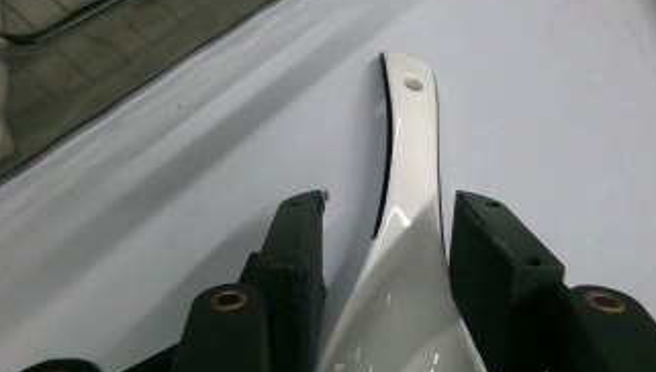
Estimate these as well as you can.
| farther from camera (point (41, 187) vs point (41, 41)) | Point (41, 187) |
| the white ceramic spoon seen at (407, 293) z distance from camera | 9.4 centimeters |
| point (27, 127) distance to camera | 10.5 centimeters |
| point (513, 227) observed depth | 8.0 centimeters |
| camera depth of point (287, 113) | 13.3 centimeters |
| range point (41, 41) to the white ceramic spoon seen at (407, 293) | 9.1 centimeters |
